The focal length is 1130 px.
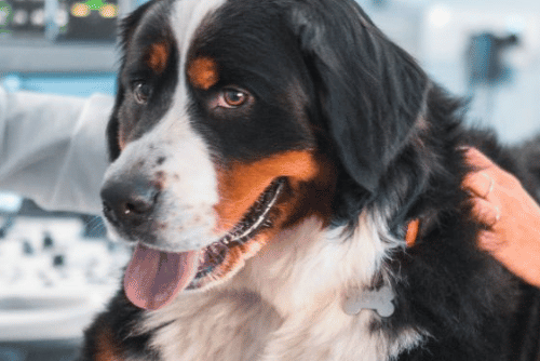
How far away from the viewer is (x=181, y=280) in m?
1.20

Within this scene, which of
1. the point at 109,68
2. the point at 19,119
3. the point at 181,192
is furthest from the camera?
the point at 109,68

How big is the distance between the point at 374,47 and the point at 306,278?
27 centimetres

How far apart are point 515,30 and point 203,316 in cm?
204

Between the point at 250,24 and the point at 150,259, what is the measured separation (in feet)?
0.91

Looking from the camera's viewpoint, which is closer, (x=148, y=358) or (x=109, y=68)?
(x=148, y=358)

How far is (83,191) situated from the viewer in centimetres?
192

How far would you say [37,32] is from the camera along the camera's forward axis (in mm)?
2509

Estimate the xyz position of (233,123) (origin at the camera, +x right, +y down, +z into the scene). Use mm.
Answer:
(-38, -60, 1213)

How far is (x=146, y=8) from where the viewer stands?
1338mm

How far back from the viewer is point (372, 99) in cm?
120

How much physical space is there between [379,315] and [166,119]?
316 mm

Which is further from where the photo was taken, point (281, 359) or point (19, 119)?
point (19, 119)

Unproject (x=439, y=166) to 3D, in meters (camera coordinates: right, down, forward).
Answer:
(0.20, -0.02, 1.30)

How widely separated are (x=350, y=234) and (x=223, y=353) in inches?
8.2

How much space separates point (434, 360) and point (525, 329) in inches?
9.3

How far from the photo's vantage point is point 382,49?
123 centimetres

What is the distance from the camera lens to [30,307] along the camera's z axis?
2122 millimetres

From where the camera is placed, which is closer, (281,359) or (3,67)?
(281,359)

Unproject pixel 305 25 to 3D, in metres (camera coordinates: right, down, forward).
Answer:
(0.04, -0.16, 1.20)

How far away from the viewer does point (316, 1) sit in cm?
122

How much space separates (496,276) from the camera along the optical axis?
1.33 metres

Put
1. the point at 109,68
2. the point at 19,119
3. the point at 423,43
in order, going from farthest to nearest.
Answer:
the point at 423,43, the point at 109,68, the point at 19,119
